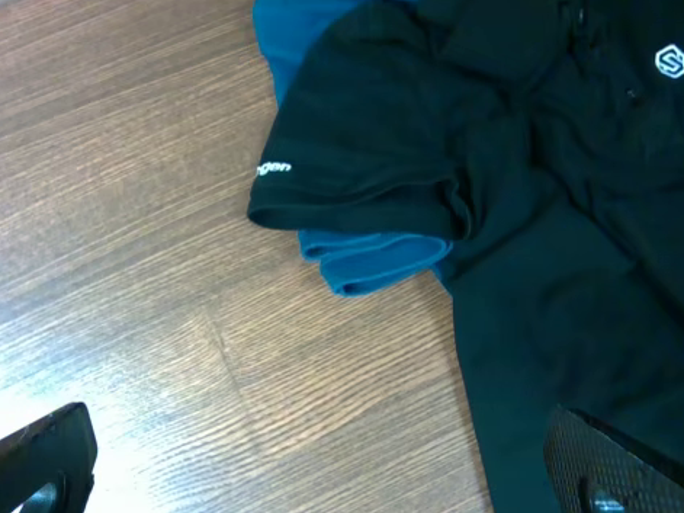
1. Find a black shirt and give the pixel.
<567, 214>
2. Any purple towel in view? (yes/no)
No
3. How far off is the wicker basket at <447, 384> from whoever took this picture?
No wicker basket visible
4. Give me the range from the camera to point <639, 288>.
27.5 centimeters
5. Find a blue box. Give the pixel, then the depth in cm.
No blue box visible
